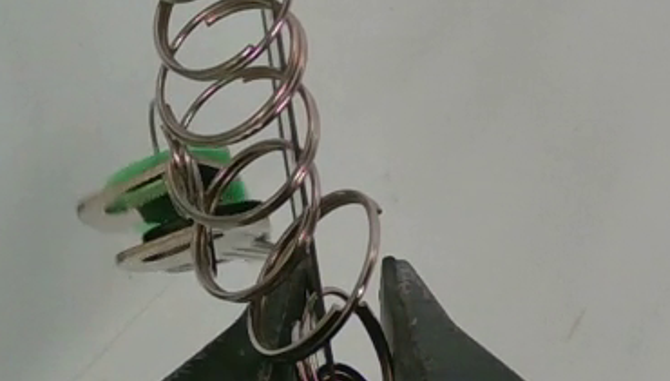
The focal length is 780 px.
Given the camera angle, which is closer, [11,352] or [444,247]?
[11,352]

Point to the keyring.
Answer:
[229,19]

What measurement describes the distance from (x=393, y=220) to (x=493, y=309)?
0.256 ft

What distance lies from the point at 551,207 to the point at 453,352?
39.2cm

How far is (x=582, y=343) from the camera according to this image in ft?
1.502

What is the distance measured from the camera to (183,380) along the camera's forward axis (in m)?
0.087

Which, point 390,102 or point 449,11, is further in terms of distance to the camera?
point 449,11

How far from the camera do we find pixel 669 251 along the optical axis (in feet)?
1.674

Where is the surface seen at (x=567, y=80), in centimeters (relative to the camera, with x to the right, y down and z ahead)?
(15.1, -7.1, 50.1)

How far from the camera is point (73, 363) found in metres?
0.325

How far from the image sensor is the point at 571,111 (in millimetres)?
496

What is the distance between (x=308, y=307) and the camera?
0.117 metres

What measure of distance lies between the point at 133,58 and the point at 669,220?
0.362 m

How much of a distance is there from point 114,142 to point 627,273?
1.060ft

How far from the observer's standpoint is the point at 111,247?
1.123 feet

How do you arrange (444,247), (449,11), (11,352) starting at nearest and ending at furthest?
(11,352)
(444,247)
(449,11)

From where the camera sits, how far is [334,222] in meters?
0.398

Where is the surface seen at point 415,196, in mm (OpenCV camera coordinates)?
(44, 3, 425)
